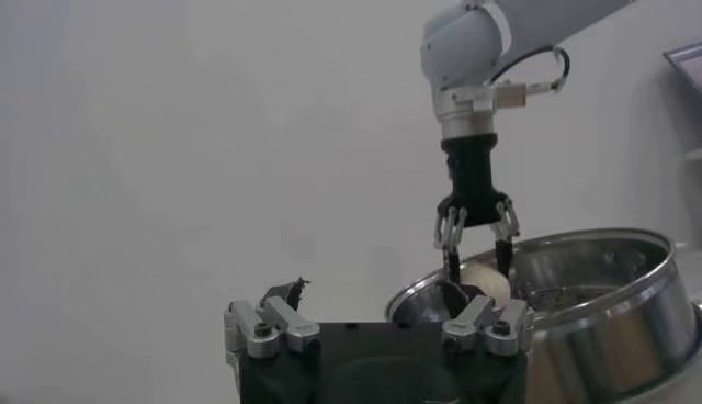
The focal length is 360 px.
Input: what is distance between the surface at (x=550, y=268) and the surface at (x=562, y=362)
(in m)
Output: 0.249 meters
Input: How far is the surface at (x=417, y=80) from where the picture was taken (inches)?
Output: 28.9 inches
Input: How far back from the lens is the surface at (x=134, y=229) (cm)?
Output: 61.6 centimeters
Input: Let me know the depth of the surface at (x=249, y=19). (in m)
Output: 0.662 meters
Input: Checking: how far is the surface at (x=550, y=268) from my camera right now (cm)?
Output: 48.3 centimeters
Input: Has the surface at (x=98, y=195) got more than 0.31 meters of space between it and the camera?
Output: yes
